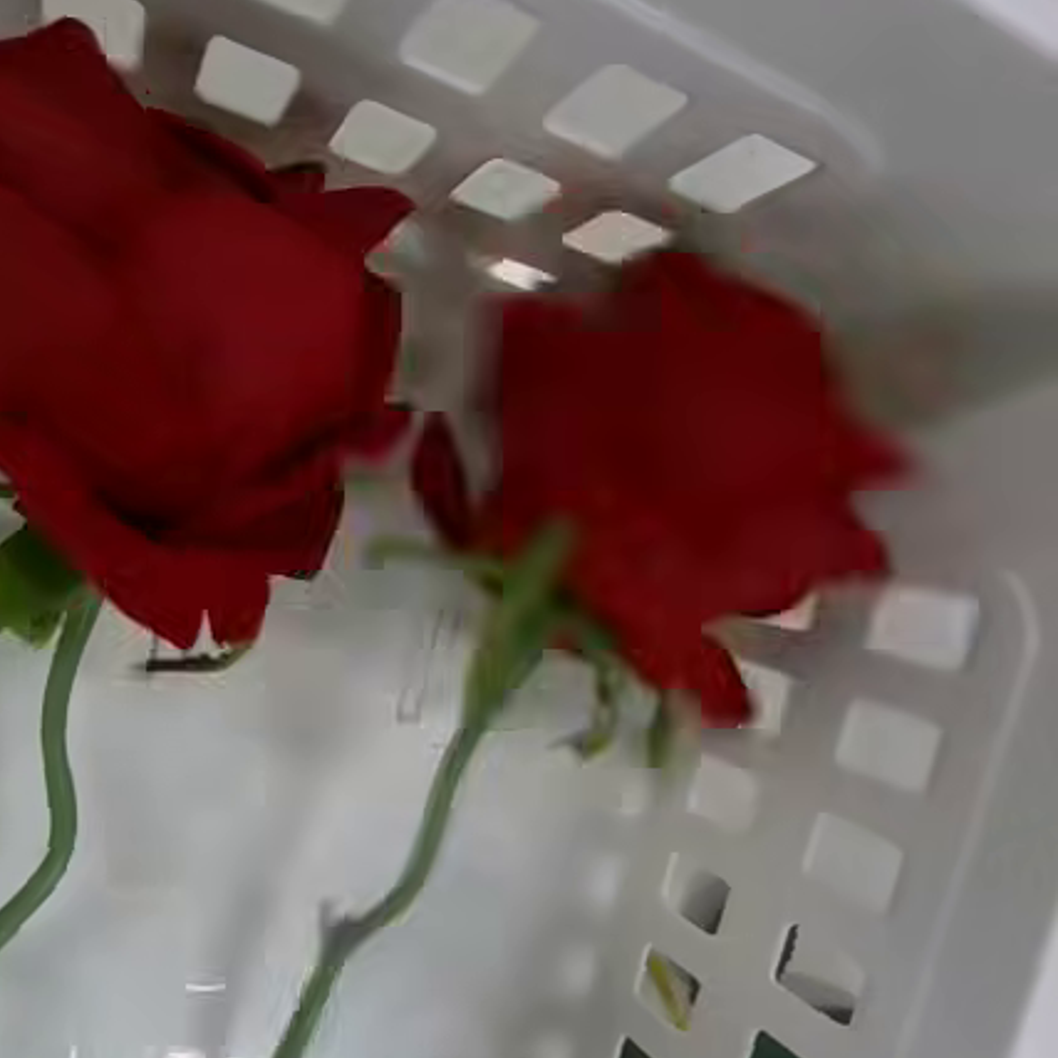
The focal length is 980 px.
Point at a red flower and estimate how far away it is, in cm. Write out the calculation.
Pixel: (179, 370)
Edge pixels: (18, 497), (212, 134)
Span in pixels = sqrt((212 - 18)^2 + (497 - 134)^2) = 412 px
True span ≈ 6.1 cm
Distance from the camera = focal length * true span / span in pixels = 980 * 6.1 / 412 = 14.5 cm
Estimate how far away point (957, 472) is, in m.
0.197
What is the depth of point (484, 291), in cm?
21.0
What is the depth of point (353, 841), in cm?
22.6
